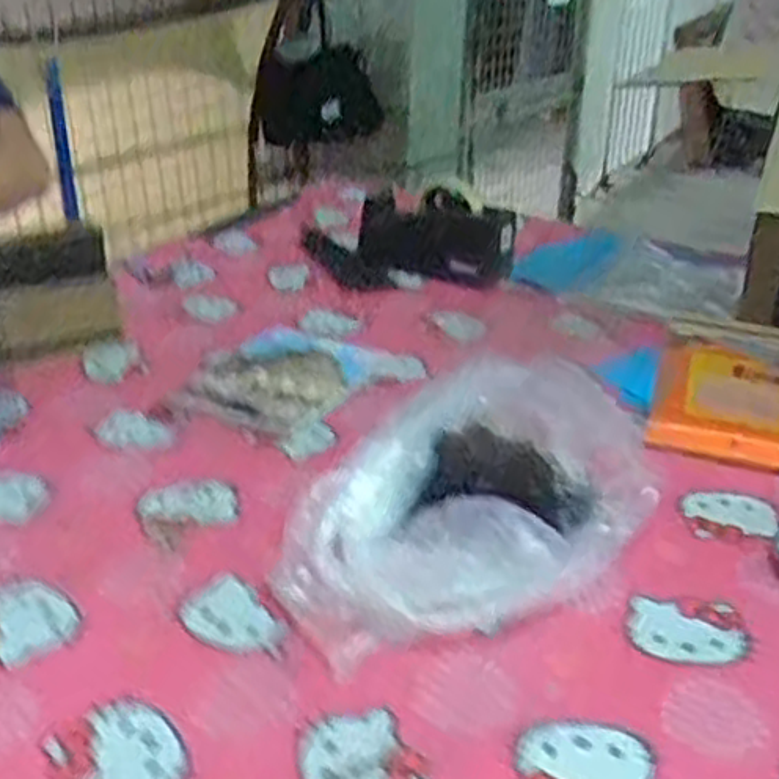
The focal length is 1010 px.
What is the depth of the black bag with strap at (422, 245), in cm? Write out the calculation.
Edge pixels: (301, 241), (515, 237)
Actual size ≈ 29.0 cm
Apparent size = sqrt((515 - 301)^2 + (241 - 237)^2) = 214 px
Distance = focal length * actual size / apparent size = 1010 * 29.0 / 214 = 136.9 cm
